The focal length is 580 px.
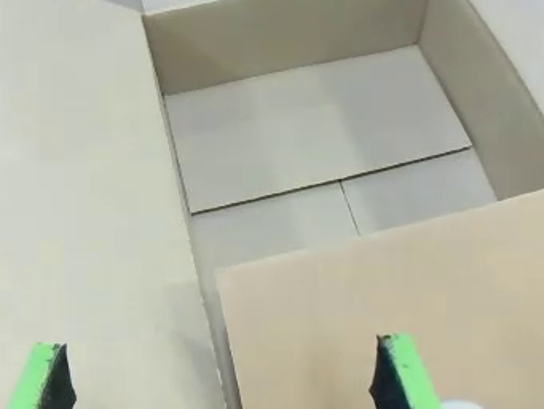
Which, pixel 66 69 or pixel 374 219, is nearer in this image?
pixel 66 69

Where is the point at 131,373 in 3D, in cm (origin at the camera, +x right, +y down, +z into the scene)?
(-6.1, 7.6, 24.6)

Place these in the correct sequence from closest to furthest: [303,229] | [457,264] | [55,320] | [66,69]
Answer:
[55,320]
[457,264]
[66,69]
[303,229]

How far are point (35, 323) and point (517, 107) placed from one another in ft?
1.13

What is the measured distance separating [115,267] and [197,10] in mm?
233

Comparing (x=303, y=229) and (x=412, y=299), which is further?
(x=303, y=229)

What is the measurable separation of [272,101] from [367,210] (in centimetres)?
12.7

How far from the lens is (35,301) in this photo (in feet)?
0.76

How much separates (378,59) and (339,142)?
0.10m

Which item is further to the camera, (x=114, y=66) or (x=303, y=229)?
(x=303, y=229)

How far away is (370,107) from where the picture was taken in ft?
1.60

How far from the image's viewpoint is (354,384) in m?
0.26

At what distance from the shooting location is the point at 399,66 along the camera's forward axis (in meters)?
0.51

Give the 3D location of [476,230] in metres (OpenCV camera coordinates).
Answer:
(0.102, 0.014, 0.275)

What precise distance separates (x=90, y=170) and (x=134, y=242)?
0.04 metres

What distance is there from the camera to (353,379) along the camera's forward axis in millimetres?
260

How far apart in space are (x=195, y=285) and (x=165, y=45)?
0.23 m

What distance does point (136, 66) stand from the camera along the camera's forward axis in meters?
0.37

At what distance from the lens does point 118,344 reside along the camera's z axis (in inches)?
9.82

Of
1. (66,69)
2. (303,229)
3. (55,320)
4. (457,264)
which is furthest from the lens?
(303,229)

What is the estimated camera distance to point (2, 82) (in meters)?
0.28

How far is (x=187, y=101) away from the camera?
48.9cm

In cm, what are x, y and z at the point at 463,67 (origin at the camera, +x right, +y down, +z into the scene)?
(16.1, -11.1, 45.4)
